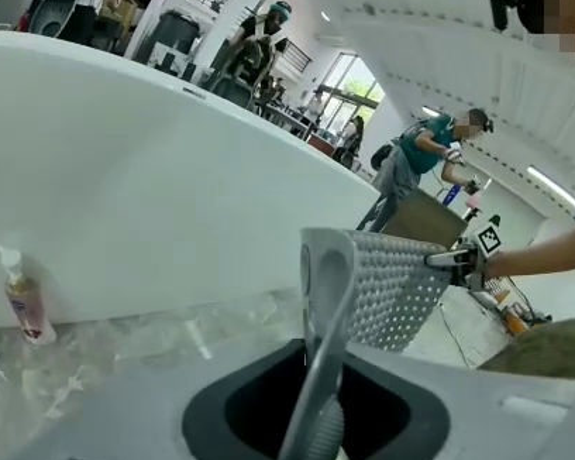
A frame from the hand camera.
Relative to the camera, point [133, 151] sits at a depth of 31.3 centimeters.
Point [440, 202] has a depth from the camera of 129.5 centimeters.
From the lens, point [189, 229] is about 48.5 centimeters away.
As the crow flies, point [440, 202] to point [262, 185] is 138.3 centimeters.
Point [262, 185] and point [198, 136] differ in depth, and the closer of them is point [198, 136].
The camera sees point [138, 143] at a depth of 31.0 centimeters.
